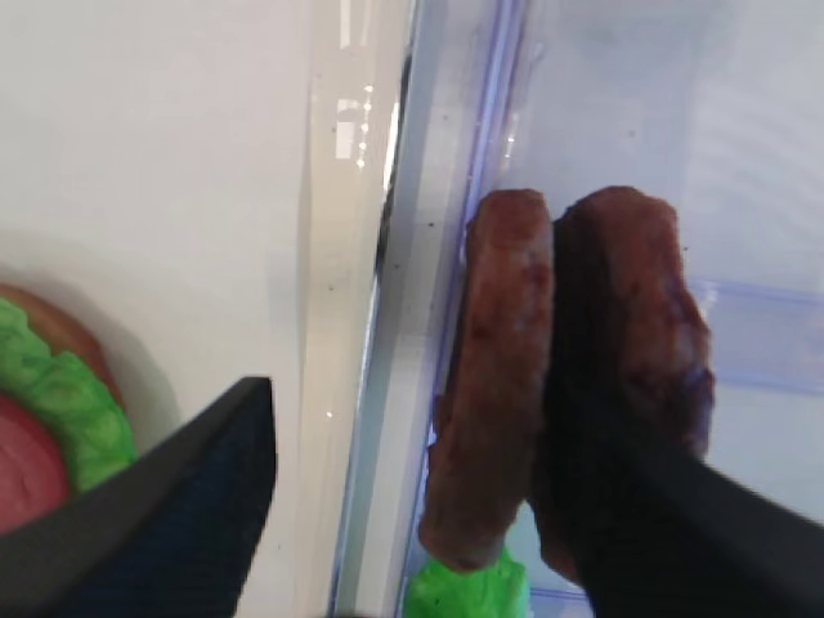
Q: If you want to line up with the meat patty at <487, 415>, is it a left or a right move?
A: right
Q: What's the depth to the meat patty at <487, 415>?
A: 11cm
